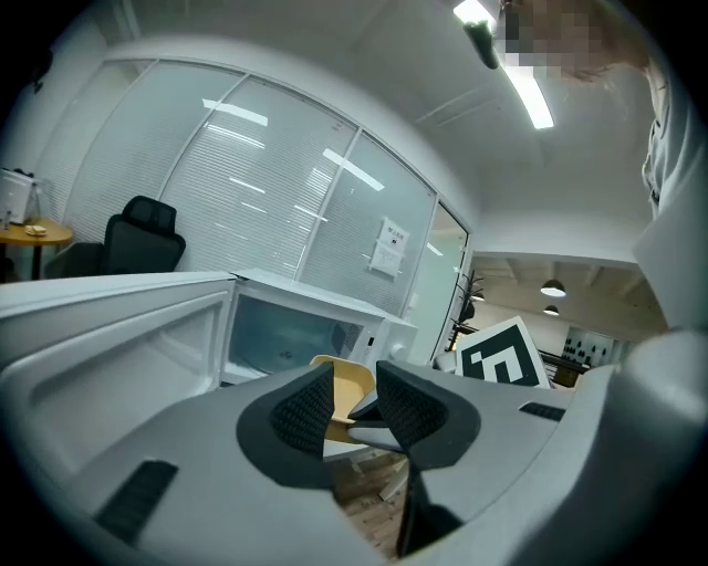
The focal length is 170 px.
Q: farther from camera: point (423, 239) or the container seen at (352, 387)?
A: point (423, 239)
Q: farther from camera: point (419, 200) or point (329, 412)?
A: point (419, 200)
Q: farther from camera: point (310, 240) or point (384, 428)?
A: point (310, 240)
Q: farther from camera: point (399, 420) or point (408, 331)?
A: point (408, 331)
